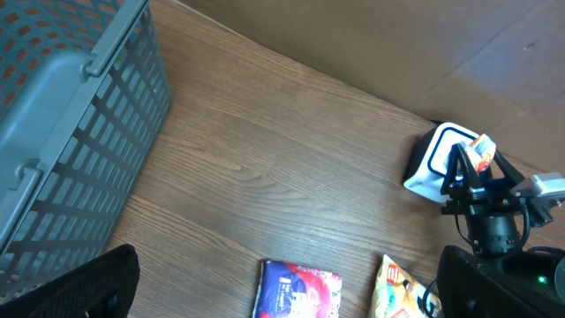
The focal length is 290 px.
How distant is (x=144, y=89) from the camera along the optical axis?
38.3cm

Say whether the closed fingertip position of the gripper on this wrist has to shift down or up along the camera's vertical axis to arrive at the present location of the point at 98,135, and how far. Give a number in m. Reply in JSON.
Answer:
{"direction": "up", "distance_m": 0.060}

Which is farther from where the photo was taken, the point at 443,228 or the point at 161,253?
the point at 443,228

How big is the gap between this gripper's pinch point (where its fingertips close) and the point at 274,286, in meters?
0.364

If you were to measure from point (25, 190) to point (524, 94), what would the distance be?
63.8 centimetres

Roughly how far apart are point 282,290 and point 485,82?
1.508ft

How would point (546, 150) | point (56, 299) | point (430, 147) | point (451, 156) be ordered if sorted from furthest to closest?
point (546, 150), point (430, 147), point (451, 156), point (56, 299)

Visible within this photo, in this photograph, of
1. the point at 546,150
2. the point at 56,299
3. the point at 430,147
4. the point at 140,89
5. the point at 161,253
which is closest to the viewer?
the point at 56,299

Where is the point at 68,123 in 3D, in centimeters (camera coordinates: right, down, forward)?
(-18.4, -3.1, 24.4)

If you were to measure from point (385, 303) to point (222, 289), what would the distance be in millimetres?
265

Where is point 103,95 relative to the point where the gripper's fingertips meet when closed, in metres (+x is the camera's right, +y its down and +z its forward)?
(-0.184, -0.099, 0.198)

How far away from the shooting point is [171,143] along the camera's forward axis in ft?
1.713

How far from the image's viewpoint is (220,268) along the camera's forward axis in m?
0.472

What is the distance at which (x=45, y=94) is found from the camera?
499mm

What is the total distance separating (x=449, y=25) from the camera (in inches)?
15.84

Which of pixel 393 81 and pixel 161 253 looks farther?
pixel 393 81

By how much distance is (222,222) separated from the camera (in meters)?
0.494

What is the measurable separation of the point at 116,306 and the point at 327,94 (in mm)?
559

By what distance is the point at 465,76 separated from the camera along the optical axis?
467 mm

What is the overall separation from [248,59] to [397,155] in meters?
0.359

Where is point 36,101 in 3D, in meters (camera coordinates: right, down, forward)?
(-0.430, -0.102, 0.495)

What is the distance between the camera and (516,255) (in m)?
0.363

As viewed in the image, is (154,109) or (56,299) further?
(154,109)

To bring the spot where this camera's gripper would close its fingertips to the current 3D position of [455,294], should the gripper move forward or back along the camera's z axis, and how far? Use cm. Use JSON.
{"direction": "back", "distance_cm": 1.9}

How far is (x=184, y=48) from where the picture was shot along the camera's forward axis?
58.1 centimetres

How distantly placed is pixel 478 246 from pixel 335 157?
10.40 inches

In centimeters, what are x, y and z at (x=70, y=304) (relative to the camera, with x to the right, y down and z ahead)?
(-4.7, 3.2, 6.3)
